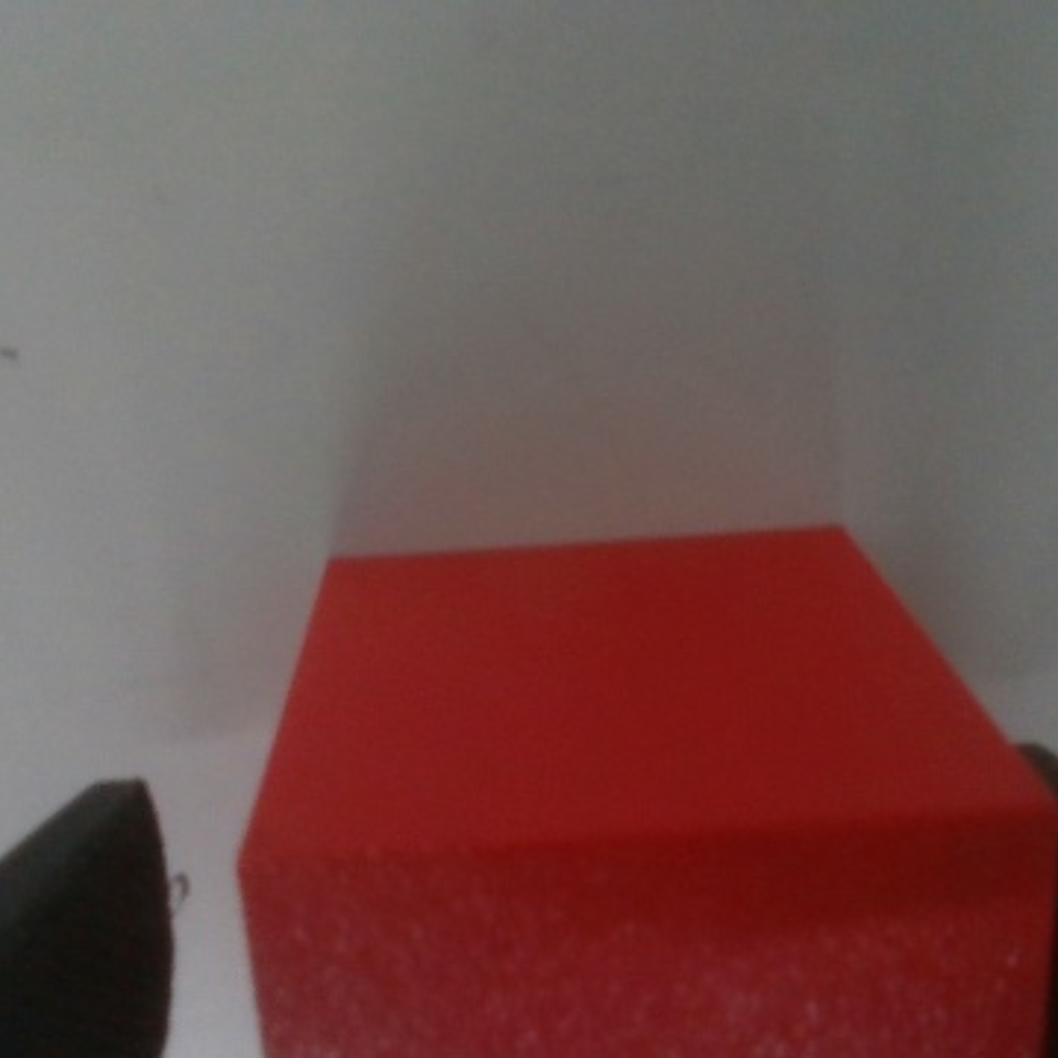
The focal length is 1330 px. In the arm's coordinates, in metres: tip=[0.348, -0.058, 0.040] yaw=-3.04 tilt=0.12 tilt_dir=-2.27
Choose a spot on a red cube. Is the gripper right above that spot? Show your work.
Red cube: at (645, 780)
Going straight down, the gripper lands at: (581, 876)
Offset right in the picture ~ 0.003 m
Offset up in the picture ~ 0.019 m
Picture right, in the arm's axes = (cos(yaw), sin(yaw)) = (cos(-3.04), sin(-3.04)) = (-0.995, -0.101)
Picture up, in the arm's axes = (-sin(yaw), cos(yaw)) = (0.101, -0.995)
Move = offset right * picture right + offset up * picture up = 0.003 * (-0.995, -0.101) + 0.019 * (0.101, -0.995) = (-0.001, -0.019) m
Target = tip + move = (0.348, -0.058) + (-0.001, -0.019) = (0.347, -0.077) m
Distance to move = sqrt((-0.001)**2 + (-0.019)**2) = 0.019 m
Lined up (within 0.02 m)? 0.019 < 0.02, so yes
